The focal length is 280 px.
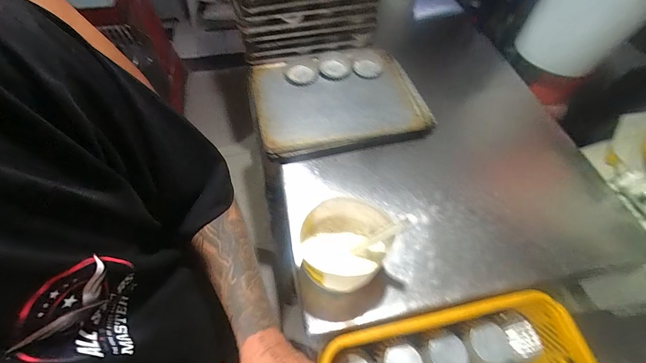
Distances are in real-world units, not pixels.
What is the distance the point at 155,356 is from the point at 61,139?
0.766 feet

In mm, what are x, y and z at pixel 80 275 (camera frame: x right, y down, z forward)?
(-175, 68, 204)

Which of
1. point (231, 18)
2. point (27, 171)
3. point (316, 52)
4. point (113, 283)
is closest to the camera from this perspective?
point (27, 171)

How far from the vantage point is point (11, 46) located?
6.48 inches

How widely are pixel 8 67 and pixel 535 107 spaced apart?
1.167 metres

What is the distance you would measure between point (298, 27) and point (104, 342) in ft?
2.934

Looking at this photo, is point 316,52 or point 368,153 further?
point 316,52

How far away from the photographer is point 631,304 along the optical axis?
0.859m

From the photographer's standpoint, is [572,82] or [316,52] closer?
[316,52]

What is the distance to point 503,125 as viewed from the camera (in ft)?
3.222

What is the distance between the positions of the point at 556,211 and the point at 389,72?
26.06 inches

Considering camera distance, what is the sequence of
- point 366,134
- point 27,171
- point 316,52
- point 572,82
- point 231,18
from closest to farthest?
point 27,171 < point 366,134 < point 316,52 < point 572,82 < point 231,18

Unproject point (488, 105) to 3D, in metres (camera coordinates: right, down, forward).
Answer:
(0.585, -0.267, 0.996)

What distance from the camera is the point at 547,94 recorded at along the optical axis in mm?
1136

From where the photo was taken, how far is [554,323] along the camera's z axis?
0.597 metres

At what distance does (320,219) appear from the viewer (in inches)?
24.18

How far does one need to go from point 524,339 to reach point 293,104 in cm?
79.7

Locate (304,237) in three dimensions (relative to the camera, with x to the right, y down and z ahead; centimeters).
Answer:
(-3.9, 11.9, 59.7)

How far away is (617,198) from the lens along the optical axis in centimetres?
76.3

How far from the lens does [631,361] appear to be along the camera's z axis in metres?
1.264

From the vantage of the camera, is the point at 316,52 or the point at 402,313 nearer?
the point at 402,313

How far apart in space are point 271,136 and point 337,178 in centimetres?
20.3

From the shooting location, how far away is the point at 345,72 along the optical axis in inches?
34.52
